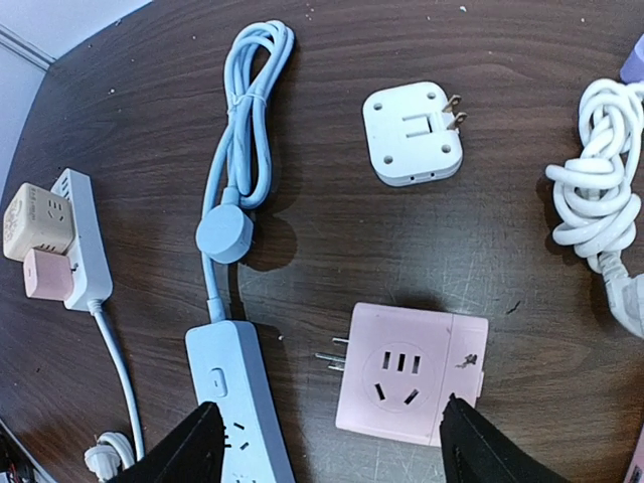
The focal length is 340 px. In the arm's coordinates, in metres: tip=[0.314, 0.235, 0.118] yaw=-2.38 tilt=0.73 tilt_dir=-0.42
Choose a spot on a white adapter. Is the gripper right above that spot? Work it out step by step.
White adapter: at (413, 123)
Going straight down, the gripper lands at: (368, 393)
Error right in the picture ≈ 0.027 m
Error up in the picture ≈ 0.148 m
Picture right, in the arm's axes = (cos(yaw), sin(yaw)) = (cos(-2.38), sin(-2.38)) = (-0.724, -0.690)
Picture up, in the arm's axes = (-sin(yaw), cos(yaw)) = (0.690, -0.724)
Move = error right × picture right + error up × picture up = 0.027 × (-0.724, -0.690) + 0.148 × (0.690, -0.724) = (0.083, -0.126) m
Target = tip + move = (0.314, 0.235) + (0.083, -0.126) = (0.397, 0.109) m
Distance to move = √(0.083² + (-0.126)²) = 0.151 m
Lined up (within 0.02 m)? 0.151 ≥ 0.02, so no
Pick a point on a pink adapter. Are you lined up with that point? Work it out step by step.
Pink adapter: at (410, 357)
Going straight down, the gripper lands at: (368, 393)
Error right in the picture ≈ 0.019 m
Error up in the picture ≈ 0.015 m
Picture right, in the arm's axes = (cos(yaw), sin(yaw)) = (cos(-2.38), sin(-2.38)) = (-0.724, -0.690)
Picture up, in the arm's axes = (-sin(yaw), cos(yaw)) = (0.690, -0.724)
Move = error right × picture right + error up × picture up = 0.019 × (-0.724, -0.690) + 0.015 × (0.690, -0.724) = (-0.003, -0.024) m
Target = tip + move = (0.314, 0.235) + (-0.003, -0.024) = (0.311, 0.211) m
Distance to move = √((-0.003)² + (-0.024)²) = 0.024 m
Lined up (within 0.02 m)? 0.024 ≥ 0.02, so no
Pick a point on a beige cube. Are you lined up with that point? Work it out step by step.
Beige cube: at (38, 221)
Going straight down, the gripper lands at: (368, 393)
Error right in the picture ≈ -0.278 m
Error up in the picture ≈ 0.106 m
Picture right, in the arm's axes = (cos(yaw), sin(yaw)) = (cos(-2.38), sin(-2.38)) = (-0.724, -0.690)
Picture up, in the arm's axes = (-sin(yaw), cos(yaw)) = (0.690, -0.724)
Move = error right × picture right + error up × picture up = -0.278 × (-0.724, -0.690) + 0.106 × (0.690, -0.724) = (0.274, 0.115) m
Target = tip + move = (0.314, 0.235) + (0.274, 0.115) = (0.588, 0.350) m
Distance to move = √(0.274² + 0.115²) = 0.297 m
Lined up (within 0.02 m)? 0.297 ≥ 0.02, so no
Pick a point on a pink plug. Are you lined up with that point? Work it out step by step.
Pink plug: at (47, 271)
Going straight down, the gripper lands at: (368, 393)
Error right in the picture ≈ -0.280 m
Error up in the picture ≈ 0.065 m
Picture right, in the arm's axes = (cos(yaw), sin(yaw)) = (cos(-2.38), sin(-2.38)) = (-0.724, -0.690)
Picture up, in the arm's axes = (-sin(yaw), cos(yaw)) = (0.690, -0.724)
Move = error right × picture right + error up × picture up = -0.280 × (-0.724, -0.690) + 0.065 × (0.690, -0.724) = (0.248, 0.146) m
Target = tip + move = (0.314, 0.235) + (0.248, 0.146) = (0.562, 0.381) m
Distance to move = √(0.248² + 0.146²) = 0.288 m
Lined up (within 0.02 m)? 0.288 ≥ 0.02, so no
